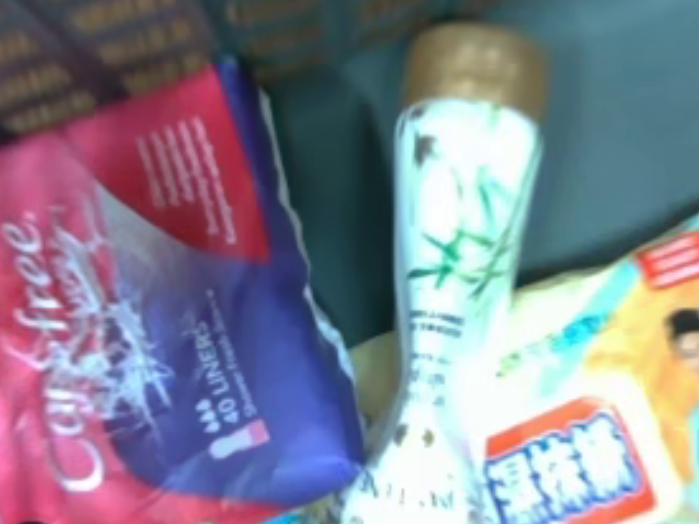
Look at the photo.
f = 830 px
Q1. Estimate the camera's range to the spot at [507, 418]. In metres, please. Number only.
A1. 0.274

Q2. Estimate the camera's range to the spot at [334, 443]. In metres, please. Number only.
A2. 0.241

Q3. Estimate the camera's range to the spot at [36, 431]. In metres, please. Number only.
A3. 0.237

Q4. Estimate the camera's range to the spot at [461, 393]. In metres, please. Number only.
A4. 0.253

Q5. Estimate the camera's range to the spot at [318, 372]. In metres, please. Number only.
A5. 0.245

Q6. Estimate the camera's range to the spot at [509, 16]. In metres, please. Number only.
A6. 0.294

